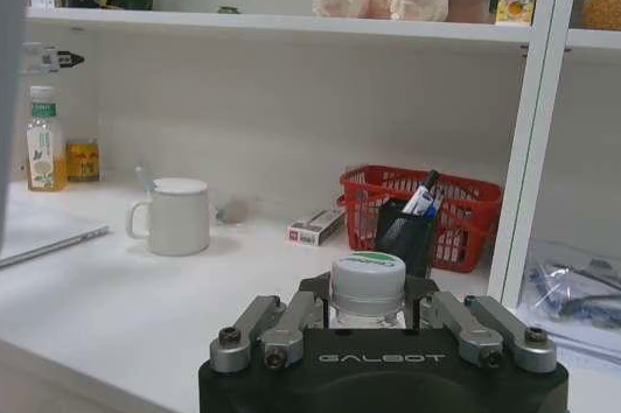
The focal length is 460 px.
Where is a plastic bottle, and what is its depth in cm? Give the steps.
Pixel: (47, 148)
Edge pixels: (46, 86), (46, 190)
Size in the image = 190 - 86 = 104 px
Real size: about 20.1 cm
Depth = focal length * real size / size in the image = 460 * 20.1 / 104 = 88.9 cm
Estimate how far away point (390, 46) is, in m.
0.729
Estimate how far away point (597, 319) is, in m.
0.533
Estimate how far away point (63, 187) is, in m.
0.920
